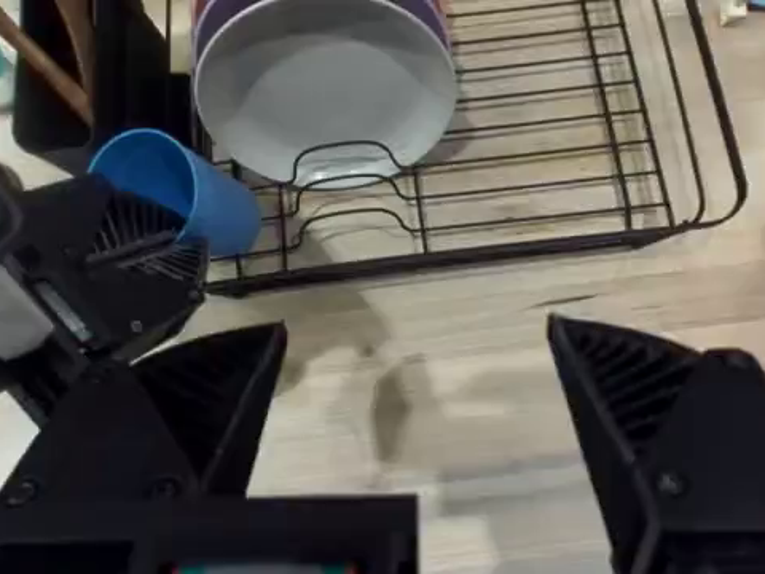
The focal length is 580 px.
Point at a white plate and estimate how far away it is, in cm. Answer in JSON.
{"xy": [325, 72], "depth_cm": 39.8}
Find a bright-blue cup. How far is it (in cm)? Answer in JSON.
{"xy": [144, 161], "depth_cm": 35.9}
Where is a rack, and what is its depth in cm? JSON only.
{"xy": [545, 180], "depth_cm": 47.6}
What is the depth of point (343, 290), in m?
0.461
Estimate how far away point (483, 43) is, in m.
0.509
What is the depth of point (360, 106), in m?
0.426
